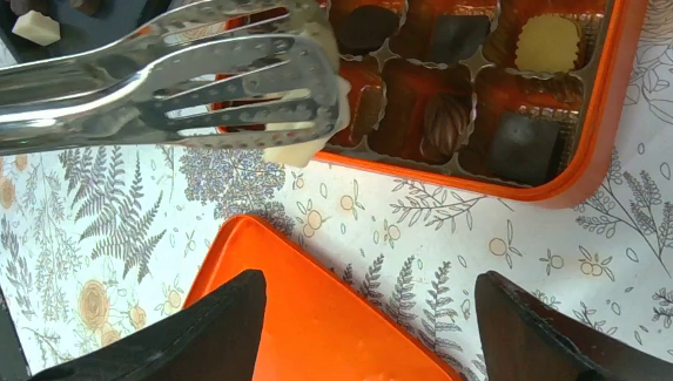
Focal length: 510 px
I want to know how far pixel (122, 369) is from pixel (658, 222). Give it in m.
0.205 m
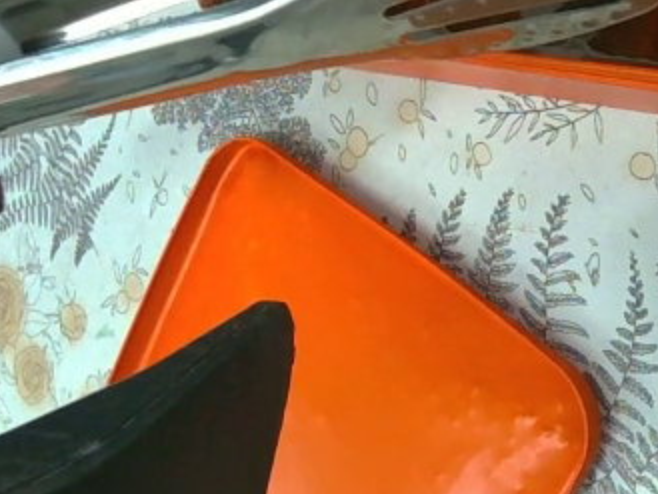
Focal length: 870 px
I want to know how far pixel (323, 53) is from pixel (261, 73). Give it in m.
0.013 m
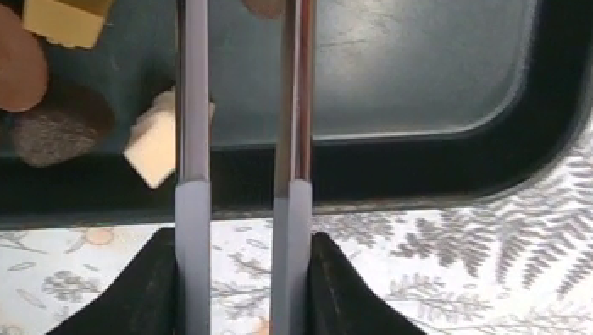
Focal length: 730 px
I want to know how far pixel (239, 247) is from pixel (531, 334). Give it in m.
0.144 m
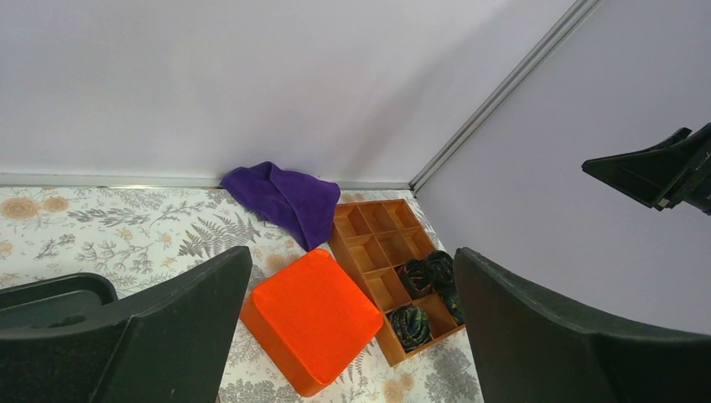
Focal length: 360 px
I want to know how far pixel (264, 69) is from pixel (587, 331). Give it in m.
0.610 m
